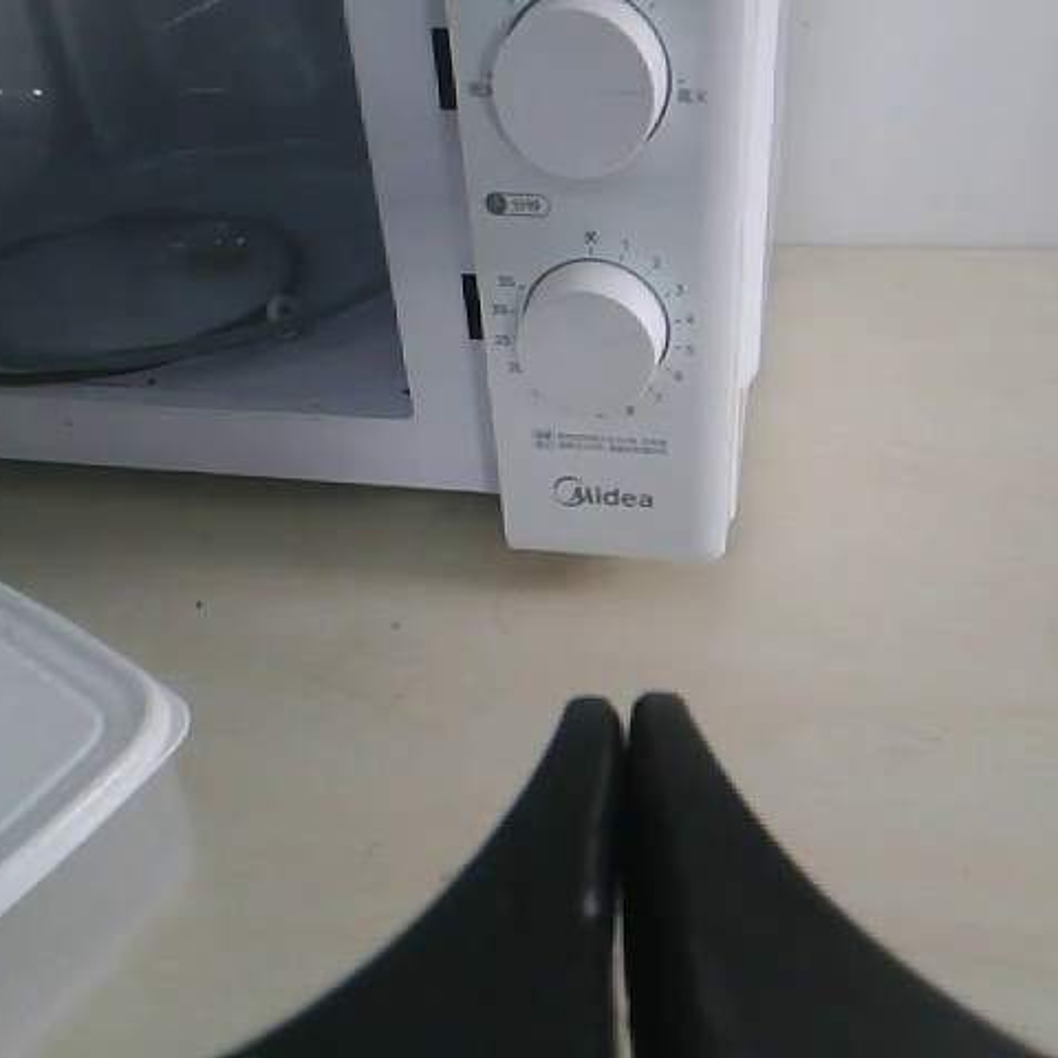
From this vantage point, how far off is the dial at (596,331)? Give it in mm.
Roughly 319 mm from the viewpoint.
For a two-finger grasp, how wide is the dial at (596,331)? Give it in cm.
Best guess: 4.5 cm.
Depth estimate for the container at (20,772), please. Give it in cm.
Depth: 27.6 cm.
